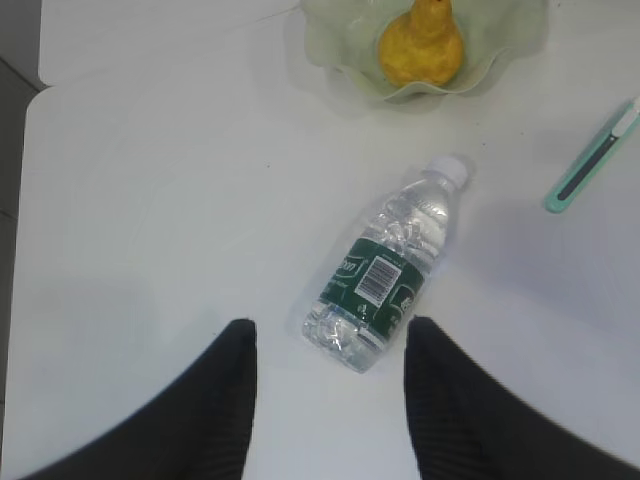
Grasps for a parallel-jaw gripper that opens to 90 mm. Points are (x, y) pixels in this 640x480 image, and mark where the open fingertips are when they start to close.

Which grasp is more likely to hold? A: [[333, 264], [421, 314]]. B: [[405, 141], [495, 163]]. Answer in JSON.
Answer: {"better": "A", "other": "misses"}

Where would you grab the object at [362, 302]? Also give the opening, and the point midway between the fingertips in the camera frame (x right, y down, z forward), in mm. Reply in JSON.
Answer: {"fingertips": [[352, 233], [442, 279]], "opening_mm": 78, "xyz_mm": [58, 24, 377]}

